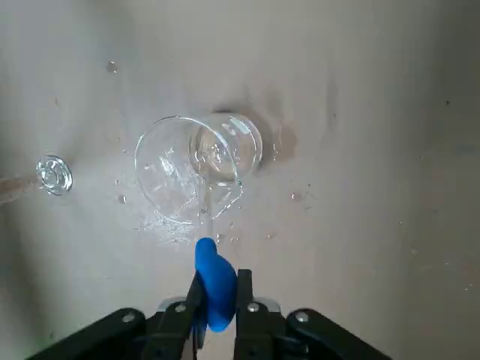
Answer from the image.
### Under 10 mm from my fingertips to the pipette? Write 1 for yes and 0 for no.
0

